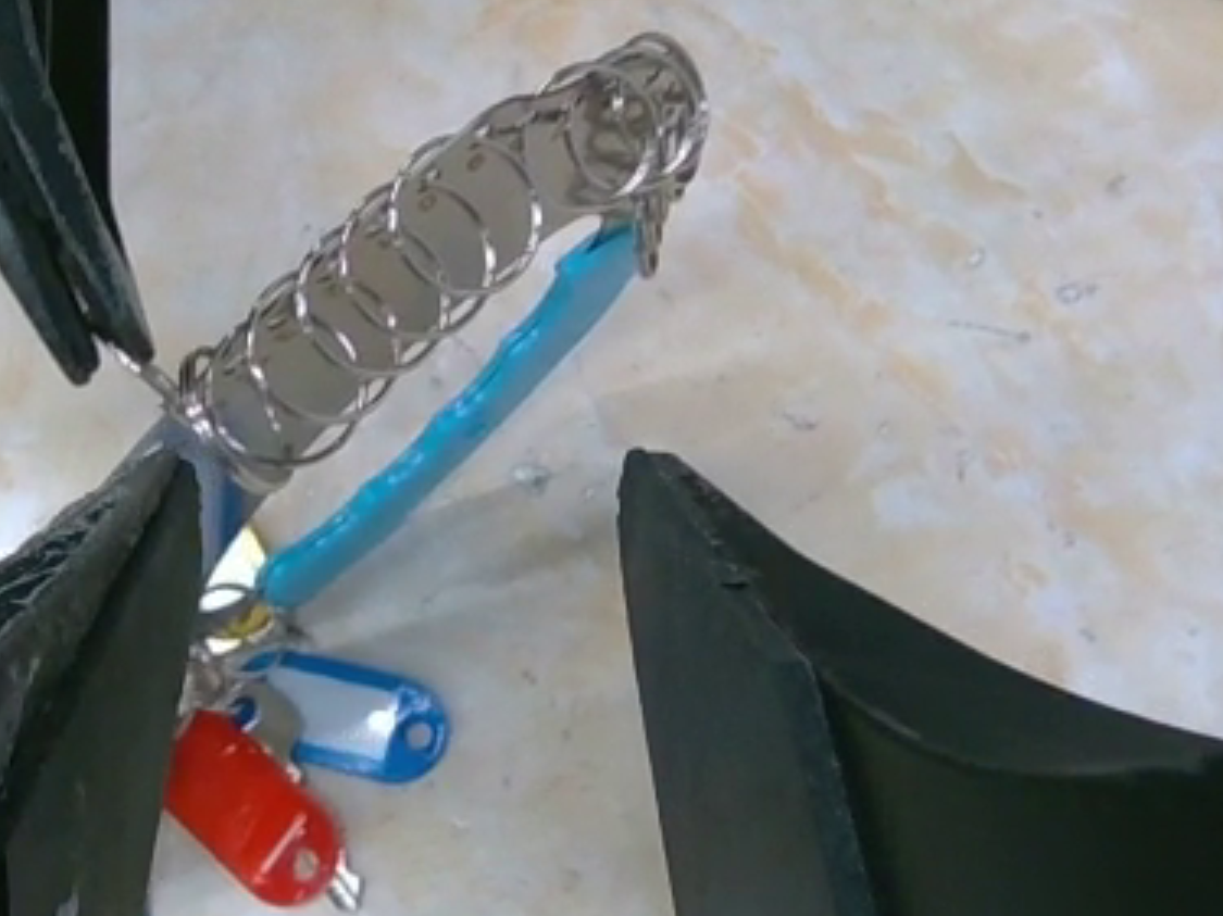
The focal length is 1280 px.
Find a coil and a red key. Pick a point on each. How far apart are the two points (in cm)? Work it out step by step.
Coil: at (604, 145), depth ≈ 18.7 cm
Red key: at (236, 800), depth ≈ 25.2 cm
Gap in the image plane ≈ 13.8 cm
Depth gap = 25.2 - 18.7 = 6.5 cm
Distance = √(gap in the image plane² + depth gap²) = √(13.8² + 6.5²) = 15.3 cm
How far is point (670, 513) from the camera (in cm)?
12.0
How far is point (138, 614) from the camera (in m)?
0.113
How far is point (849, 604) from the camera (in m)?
0.096
